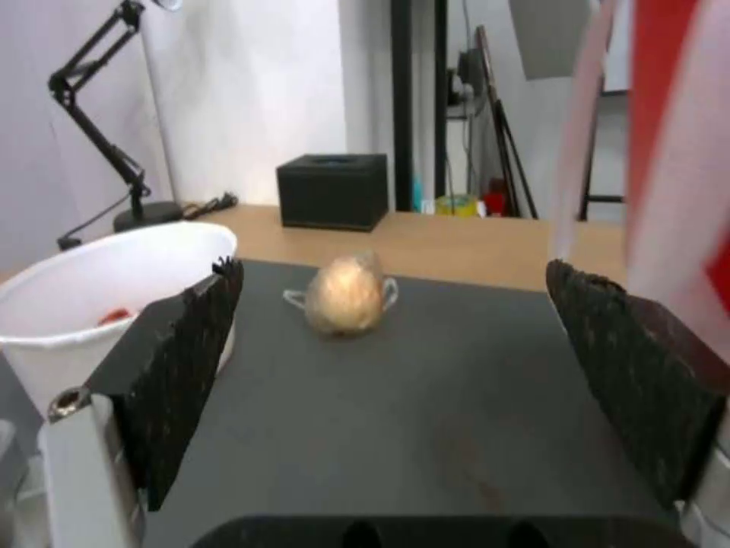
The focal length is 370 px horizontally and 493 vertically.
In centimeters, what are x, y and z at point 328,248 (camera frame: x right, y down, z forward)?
(-6.9, -3.1, 66.7)

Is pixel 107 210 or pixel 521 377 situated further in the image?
pixel 107 210

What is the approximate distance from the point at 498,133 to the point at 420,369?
8.258 feet

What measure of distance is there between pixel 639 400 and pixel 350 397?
28.9 cm

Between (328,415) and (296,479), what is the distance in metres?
0.06

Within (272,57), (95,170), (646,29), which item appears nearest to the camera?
(646,29)

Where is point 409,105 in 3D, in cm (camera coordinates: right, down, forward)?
(10.3, -29.6, 87.4)

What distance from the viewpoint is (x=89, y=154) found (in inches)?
41.07

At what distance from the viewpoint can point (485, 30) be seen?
2.58 m

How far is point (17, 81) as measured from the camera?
96.8 cm

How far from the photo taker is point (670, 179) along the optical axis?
127mm

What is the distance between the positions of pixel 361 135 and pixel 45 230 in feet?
3.08

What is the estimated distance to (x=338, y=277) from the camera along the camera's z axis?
42.0cm

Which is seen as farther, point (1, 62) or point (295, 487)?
point (1, 62)

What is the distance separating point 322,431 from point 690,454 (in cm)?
28.6

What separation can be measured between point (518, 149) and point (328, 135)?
7.556 ft

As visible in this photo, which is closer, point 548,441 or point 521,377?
point 548,441

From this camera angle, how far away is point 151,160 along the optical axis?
975mm

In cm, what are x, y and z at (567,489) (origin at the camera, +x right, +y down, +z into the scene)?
(14.6, 11.9, 26.4)

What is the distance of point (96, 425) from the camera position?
65mm

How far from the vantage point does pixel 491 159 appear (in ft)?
9.11

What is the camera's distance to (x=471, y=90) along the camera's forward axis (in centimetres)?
210.7

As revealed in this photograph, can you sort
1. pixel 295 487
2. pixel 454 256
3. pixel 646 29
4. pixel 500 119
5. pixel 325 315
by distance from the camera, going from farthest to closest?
pixel 500 119 > pixel 454 256 > pixel 325 315 > pixel 295 487 > pixel 646 29
